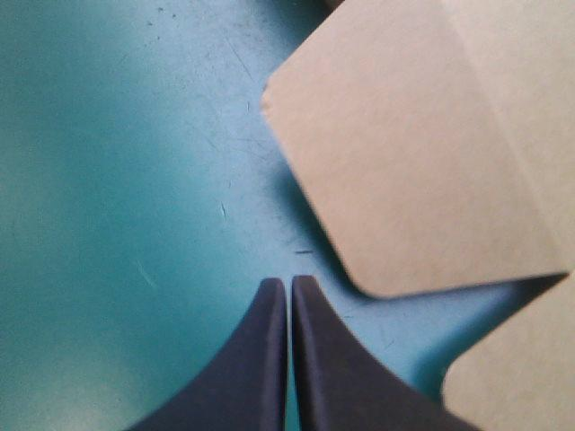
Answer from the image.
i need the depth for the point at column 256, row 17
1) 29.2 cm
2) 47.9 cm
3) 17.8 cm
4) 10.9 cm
1
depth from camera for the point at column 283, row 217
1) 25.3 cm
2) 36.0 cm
1
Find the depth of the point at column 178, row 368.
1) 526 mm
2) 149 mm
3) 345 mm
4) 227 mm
4
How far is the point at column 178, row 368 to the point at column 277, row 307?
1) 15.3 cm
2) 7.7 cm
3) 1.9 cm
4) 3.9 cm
1
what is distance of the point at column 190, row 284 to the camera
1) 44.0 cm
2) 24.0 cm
2
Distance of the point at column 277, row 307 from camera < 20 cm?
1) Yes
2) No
1
